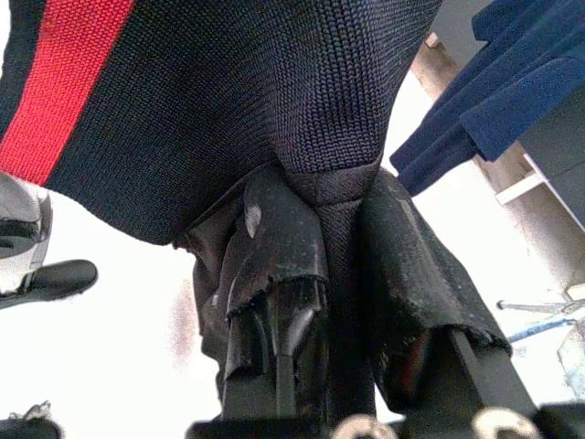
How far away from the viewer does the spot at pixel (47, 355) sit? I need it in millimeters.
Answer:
619 millimeters
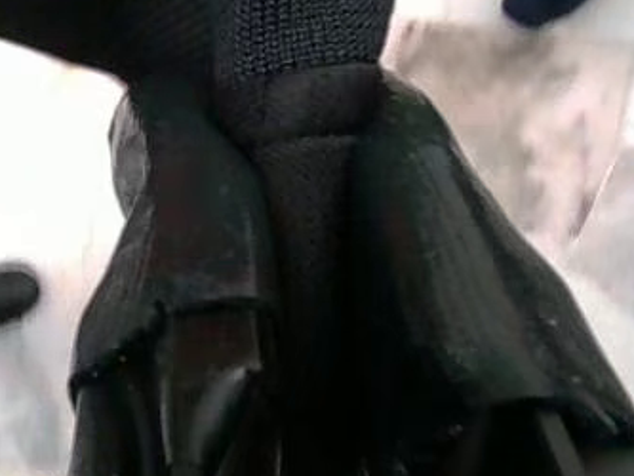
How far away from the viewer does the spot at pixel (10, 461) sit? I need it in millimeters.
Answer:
764 millimeters
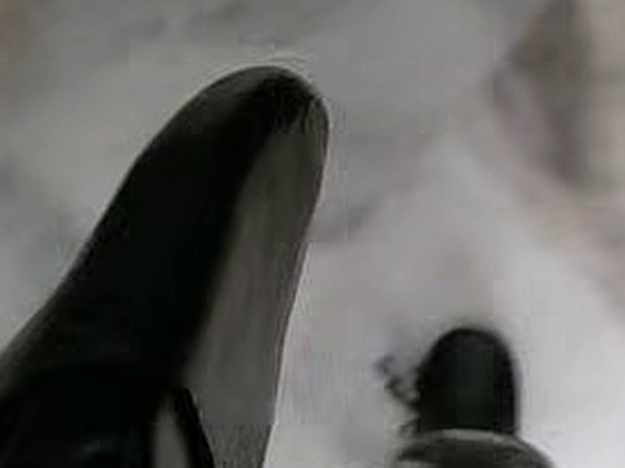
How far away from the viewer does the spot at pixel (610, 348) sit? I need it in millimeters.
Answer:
614 millimeters
